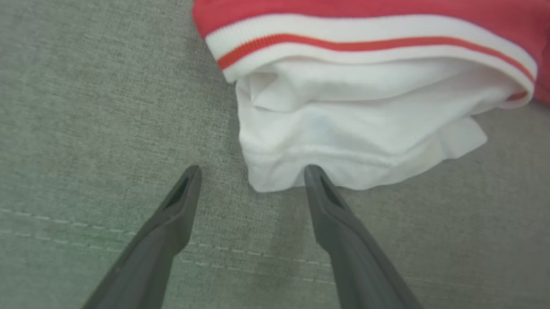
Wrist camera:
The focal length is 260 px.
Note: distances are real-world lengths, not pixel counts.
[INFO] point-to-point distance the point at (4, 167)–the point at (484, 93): 20 cm
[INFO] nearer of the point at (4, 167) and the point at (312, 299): The point at (4, 167)
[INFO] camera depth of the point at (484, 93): 12 cm
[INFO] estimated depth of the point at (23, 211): 8 cm
